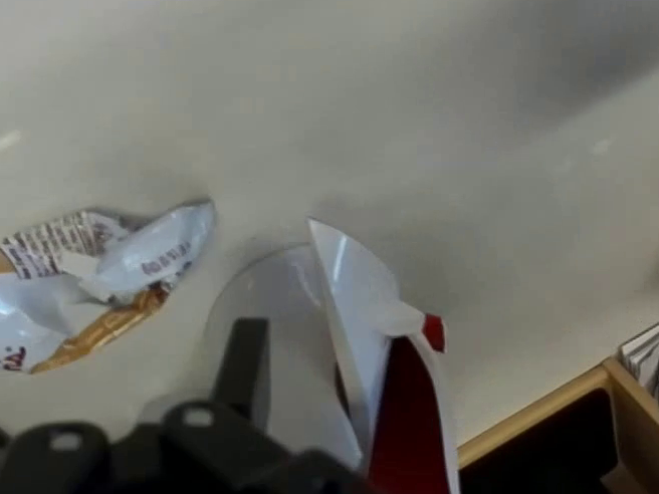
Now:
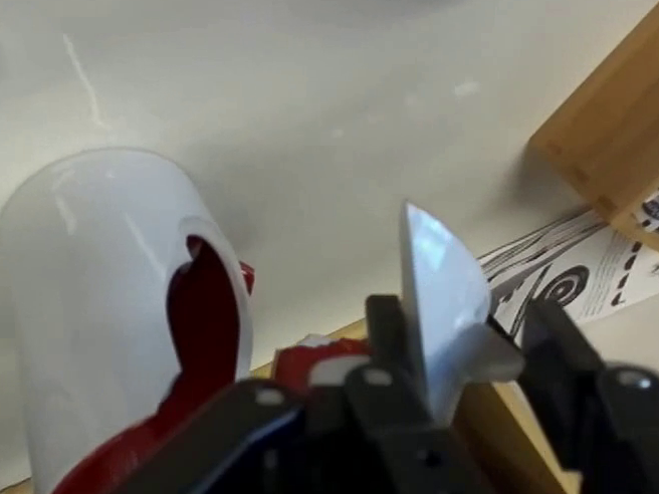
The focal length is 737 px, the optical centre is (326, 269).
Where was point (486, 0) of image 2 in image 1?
[626, 97]
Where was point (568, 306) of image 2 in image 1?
out of view
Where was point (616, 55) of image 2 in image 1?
out of view
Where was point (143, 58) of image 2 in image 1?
[329, 202]
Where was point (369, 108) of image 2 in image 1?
[526, 208]
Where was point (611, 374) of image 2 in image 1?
on the gripper
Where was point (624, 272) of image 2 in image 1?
out of view
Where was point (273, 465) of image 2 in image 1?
on the gripper
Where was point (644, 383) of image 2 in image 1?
on the gripper
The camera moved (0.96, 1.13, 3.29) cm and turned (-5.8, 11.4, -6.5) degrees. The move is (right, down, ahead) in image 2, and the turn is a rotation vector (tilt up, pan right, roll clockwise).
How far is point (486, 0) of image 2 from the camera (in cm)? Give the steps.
Match in image 1: (626, 97)
Lens distortion: small
Corrected for the turn = (626, 97) rotated by (5.8, -11.4, 6.5) degrees = (492, 55)
Parallax in y = 55 - 0 = 55 px
Pixels from centre = 55 - 269 = -214 px
Depth = (focal length * move down - pixels from centre * move ahead) / parallax = (737 * 1.13 - (-214) * 3.29) / 55 = (832.81 - (-704.06)) / 55 = 1536.87 / 55 = 27.9 cm
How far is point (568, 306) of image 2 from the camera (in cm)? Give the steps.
Match in image 1: out of view, so can't triangulate
Estimated depth ~ 50.7 cm
